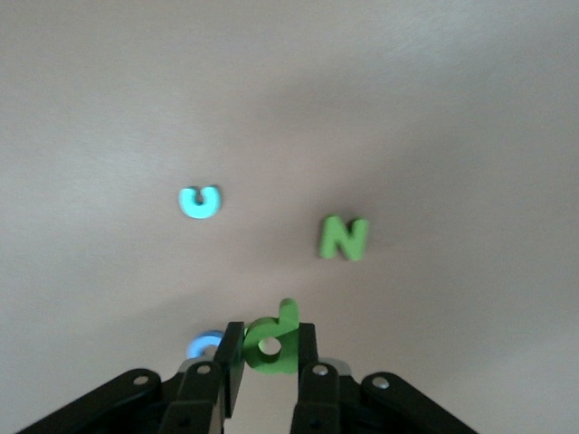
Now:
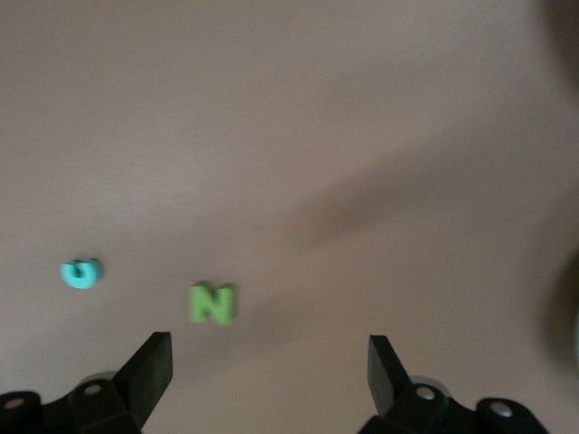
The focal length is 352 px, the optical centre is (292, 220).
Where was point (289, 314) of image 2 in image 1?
[422, 244]
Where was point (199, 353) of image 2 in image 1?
[324, 293]
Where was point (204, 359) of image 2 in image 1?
[328, 300]
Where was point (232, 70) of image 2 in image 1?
out of view
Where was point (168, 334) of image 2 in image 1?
on the gripper
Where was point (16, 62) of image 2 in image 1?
out of view
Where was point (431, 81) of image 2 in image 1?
out of view
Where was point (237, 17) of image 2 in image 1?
out of view
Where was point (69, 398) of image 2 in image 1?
on the gripper
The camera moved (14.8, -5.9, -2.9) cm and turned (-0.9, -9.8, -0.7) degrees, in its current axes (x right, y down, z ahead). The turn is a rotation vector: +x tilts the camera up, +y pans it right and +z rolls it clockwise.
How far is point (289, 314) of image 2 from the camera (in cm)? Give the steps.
Match in image 1: (422, 244)
Lens distortion: small
Without the rotation = (422, 244) rotated by (0.9, 9.8, 0.7) degrees = (495, 242)
Disparity in x = 495 - 289 = 206 px
Pixels from centre = 495 - 292 = 203 px
Depth = (focal length * move right - pixels from centre * move ahead) / disparity = (352 * 14.8 - 203 * (-2.9)) / 206 = (5209.6 - (-588.7)) / 206 = 5798.3 / 206 = 28.1 cm
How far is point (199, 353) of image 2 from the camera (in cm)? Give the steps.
Match in image 1: (324, 293)
Lens distortion: small
Without the rotation = (324, 293) rotated by (0.9, 9.8, 0.7) degrees = (385, 290)
Disparity in x = 385 - 199 = 186 px
Pixels from centre = 385 - 292 = 93 px
Depth = (focal length * move right - pixels from centre * move ahead) / disparity = (352 * 14.8 - 93 * (-2.9)) / 186 = (5209.6 - (-269.7)) / 186 = 5479.3 / 186 = 29.5 cm
